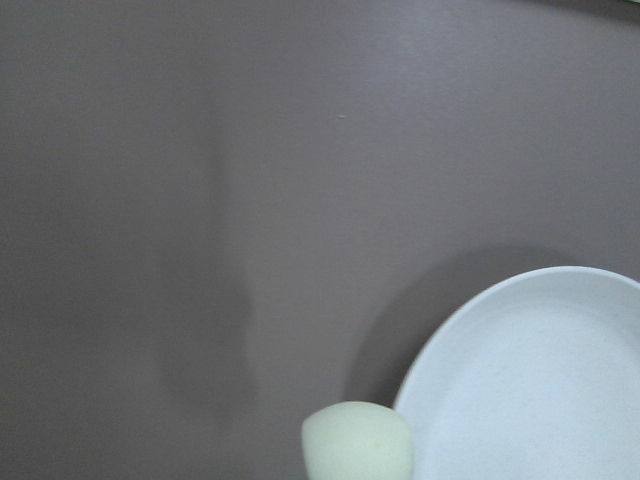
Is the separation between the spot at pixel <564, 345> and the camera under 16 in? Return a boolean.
True
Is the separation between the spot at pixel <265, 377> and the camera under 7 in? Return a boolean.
False
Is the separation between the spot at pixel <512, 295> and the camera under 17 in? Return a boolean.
True
